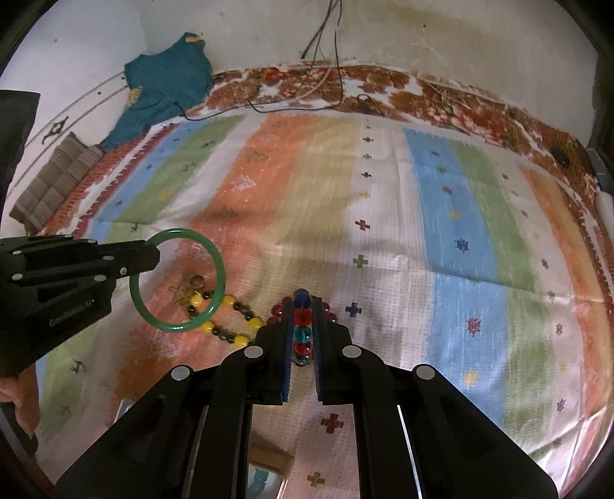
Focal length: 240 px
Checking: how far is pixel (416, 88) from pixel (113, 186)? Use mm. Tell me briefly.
888 mm

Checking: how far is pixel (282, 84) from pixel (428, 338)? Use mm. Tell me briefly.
770 mm

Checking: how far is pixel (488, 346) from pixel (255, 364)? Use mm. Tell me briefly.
255 mm

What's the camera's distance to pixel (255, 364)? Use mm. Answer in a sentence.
I'd estimate 72 mm.

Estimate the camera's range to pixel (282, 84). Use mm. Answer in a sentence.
Its depth is about 617 mm.

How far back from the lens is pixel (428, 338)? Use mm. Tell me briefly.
Roughly 202 mm.

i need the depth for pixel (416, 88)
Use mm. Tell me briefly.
Close to 552 mm.

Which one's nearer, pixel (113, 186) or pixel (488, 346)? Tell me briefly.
Pixel (488, 346), by the look of it.

